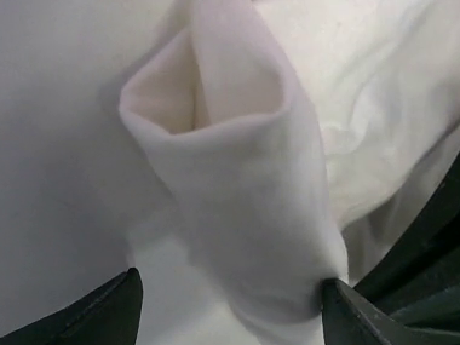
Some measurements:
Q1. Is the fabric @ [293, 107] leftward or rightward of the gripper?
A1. right

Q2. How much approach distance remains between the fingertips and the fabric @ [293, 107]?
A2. 0.010 meters

